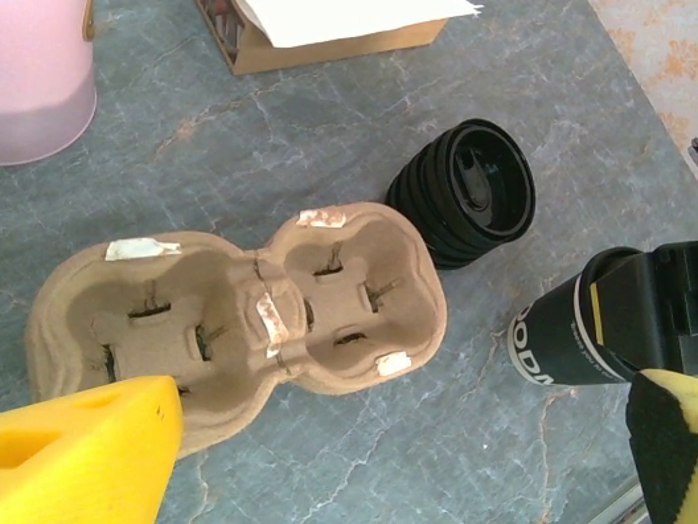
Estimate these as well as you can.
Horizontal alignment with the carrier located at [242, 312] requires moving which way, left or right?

left

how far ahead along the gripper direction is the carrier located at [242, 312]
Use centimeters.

14.8

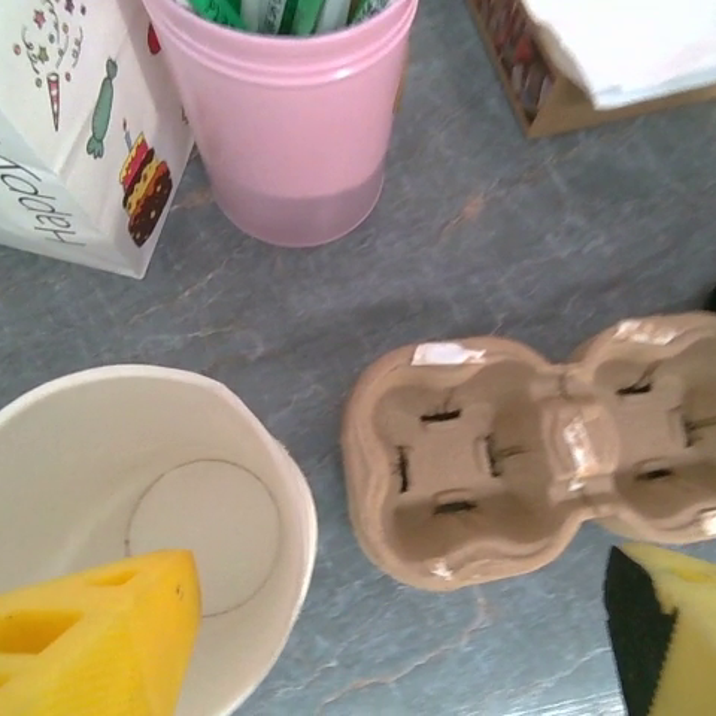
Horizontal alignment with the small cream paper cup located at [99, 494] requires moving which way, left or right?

left

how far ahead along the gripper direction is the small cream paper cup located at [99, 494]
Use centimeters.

9.6

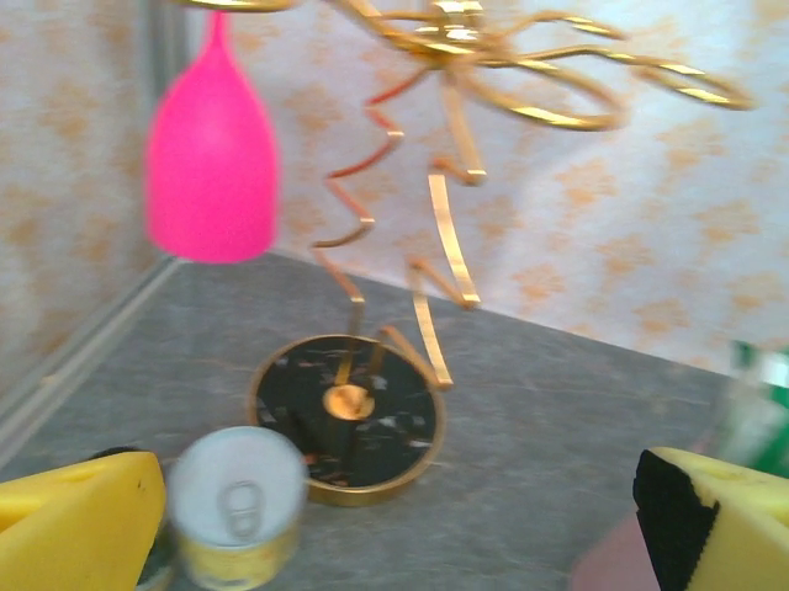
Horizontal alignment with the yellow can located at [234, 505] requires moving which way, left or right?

left

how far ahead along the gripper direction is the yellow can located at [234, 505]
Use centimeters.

12.0

